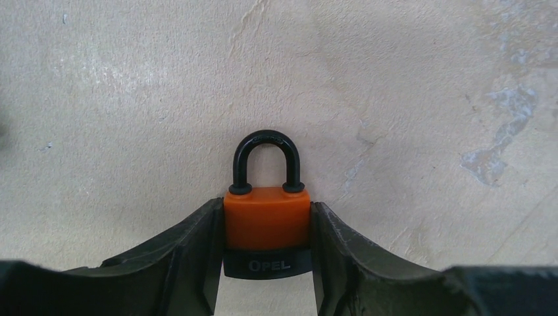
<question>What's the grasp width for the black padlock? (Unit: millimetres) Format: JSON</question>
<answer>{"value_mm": 40}</answer>
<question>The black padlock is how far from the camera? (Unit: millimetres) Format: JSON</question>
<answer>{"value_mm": 135}</answer>
